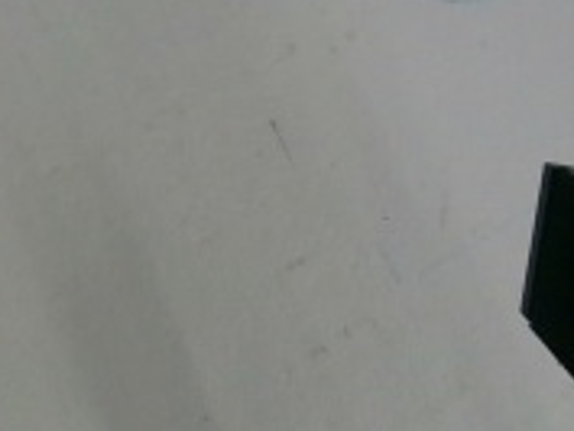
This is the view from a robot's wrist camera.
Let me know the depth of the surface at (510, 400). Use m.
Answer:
Approx. 0.244 m
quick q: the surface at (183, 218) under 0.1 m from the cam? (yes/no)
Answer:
No
